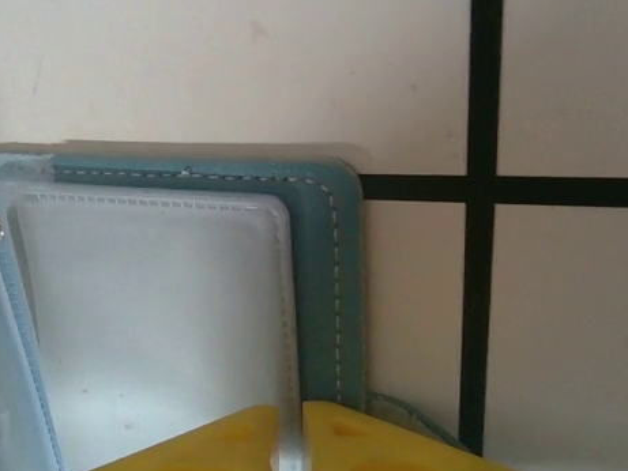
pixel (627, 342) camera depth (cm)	7.7
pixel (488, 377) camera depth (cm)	8.6
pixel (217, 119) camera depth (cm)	8.5
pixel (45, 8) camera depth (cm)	8.9
